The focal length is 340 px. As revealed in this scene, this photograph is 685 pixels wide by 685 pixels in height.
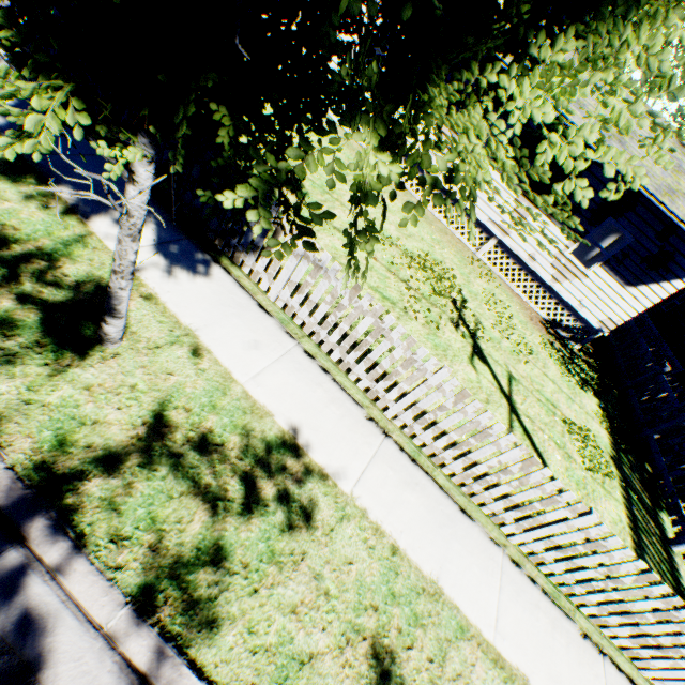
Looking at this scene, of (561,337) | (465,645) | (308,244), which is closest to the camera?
(308,244)

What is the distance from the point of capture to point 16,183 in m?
3.97

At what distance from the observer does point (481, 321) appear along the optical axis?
9469 mm

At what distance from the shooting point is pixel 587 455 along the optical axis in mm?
8031

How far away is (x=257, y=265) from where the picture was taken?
5.09 meters

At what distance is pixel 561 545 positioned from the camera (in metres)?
5.57

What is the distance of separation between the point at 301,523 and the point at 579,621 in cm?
431

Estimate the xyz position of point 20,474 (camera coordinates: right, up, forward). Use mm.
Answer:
(-2364, -972, 2518)

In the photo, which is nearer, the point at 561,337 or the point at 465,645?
the point at 465,645

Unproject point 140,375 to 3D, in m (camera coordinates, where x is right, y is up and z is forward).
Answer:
(-2.02, -0.33, 3.43)

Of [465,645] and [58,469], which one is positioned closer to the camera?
[58,469]

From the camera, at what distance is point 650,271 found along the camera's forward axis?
10.9 m

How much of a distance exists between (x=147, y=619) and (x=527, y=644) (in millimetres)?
4174

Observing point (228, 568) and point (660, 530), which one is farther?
point (660, 530)

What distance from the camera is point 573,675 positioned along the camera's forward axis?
4082 mm

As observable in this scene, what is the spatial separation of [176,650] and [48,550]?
1.13 metres

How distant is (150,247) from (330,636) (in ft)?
15.6

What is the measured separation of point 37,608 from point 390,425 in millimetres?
3832

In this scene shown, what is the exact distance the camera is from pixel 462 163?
1.37 m

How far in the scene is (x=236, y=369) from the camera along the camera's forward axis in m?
4.08

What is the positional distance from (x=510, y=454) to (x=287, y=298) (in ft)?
12.1

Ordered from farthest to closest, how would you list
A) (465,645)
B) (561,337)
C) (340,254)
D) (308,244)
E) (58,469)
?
(561,337), (340,254), (465,645), (58,469), (308,244)

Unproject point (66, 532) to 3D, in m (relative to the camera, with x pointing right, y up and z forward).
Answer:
(-1.99, -1.37, 2.47)
